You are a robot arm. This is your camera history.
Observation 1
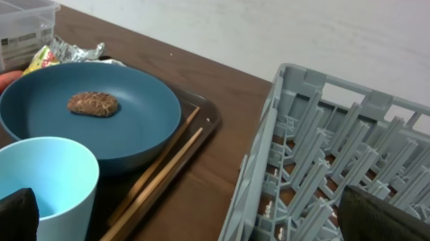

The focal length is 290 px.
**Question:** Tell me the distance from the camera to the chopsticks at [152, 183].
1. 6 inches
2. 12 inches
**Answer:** 2.

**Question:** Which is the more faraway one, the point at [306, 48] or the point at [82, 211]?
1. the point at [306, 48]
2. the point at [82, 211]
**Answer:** 1.

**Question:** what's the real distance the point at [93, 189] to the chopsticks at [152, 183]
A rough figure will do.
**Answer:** 5 inches

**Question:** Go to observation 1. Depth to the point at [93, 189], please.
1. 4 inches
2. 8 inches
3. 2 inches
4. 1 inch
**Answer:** 2.

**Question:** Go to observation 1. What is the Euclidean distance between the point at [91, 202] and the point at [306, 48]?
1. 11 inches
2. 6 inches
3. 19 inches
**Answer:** 3.

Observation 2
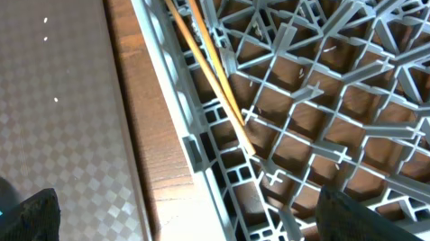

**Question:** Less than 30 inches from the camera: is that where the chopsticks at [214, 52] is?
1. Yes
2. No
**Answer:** 1.

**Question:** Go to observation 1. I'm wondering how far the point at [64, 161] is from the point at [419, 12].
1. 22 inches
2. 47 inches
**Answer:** 1.

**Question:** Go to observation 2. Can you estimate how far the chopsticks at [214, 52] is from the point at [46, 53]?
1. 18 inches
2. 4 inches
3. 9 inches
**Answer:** 3.

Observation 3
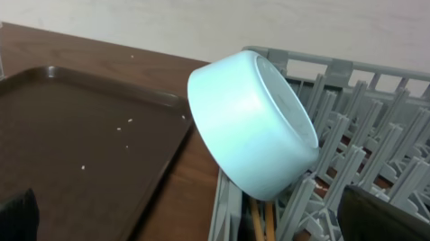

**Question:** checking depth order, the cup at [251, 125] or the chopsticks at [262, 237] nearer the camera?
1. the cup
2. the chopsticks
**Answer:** 1.

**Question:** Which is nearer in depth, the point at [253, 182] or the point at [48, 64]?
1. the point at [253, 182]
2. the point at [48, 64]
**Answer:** 1.

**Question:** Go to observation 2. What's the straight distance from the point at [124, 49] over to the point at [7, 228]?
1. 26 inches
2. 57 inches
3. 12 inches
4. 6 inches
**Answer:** 3.

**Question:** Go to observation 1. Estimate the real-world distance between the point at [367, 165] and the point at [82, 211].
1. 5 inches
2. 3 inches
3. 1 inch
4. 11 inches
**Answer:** 4.

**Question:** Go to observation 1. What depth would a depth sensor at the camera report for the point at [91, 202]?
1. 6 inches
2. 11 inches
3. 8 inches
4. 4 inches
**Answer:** 3.

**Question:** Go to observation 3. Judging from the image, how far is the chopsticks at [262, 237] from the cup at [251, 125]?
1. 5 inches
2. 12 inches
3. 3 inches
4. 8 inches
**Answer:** 1.

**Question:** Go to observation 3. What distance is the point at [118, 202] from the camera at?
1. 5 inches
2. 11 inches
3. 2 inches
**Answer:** 2.

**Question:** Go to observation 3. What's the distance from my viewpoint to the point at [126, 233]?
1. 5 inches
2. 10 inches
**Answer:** 2.

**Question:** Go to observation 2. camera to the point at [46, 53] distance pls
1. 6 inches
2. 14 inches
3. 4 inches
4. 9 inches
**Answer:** 2.

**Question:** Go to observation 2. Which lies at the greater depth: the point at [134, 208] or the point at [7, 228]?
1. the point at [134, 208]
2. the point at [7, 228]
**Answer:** 1.

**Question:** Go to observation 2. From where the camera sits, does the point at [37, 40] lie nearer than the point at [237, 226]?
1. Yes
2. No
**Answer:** 2.

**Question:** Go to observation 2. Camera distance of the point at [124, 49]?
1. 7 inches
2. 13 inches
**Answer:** 2.

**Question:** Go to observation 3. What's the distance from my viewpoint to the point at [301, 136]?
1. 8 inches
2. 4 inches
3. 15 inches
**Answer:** 1.

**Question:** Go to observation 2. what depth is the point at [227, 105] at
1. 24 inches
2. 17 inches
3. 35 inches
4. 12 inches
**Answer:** 4.

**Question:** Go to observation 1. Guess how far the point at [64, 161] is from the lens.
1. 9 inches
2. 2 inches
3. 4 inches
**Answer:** 1.

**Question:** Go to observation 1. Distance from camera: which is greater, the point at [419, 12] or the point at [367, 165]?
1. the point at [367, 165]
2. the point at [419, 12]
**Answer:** 2.

